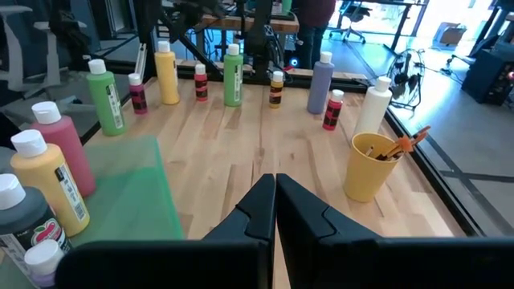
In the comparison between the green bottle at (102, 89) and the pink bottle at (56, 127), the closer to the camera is the pink bottle.
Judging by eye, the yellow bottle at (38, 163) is 302 millimeters from the camera.
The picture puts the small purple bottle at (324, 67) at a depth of 656 millimeters.
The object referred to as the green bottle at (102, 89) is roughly 164 millimeters long.
